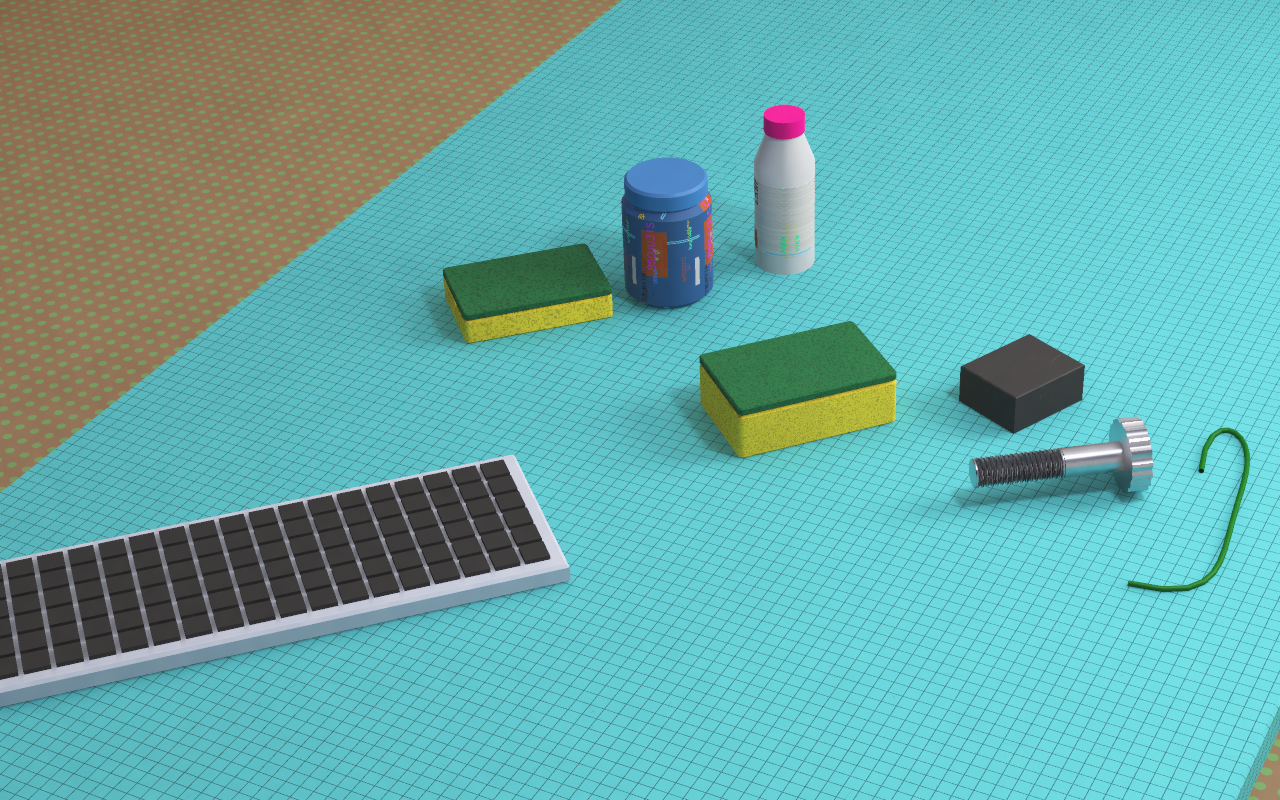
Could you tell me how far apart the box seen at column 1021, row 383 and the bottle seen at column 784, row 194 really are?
0.25 m

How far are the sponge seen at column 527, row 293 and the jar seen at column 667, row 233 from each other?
0.11 m

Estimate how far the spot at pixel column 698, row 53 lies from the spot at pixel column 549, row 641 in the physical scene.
0.82 m

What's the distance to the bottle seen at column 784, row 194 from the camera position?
1.74 m

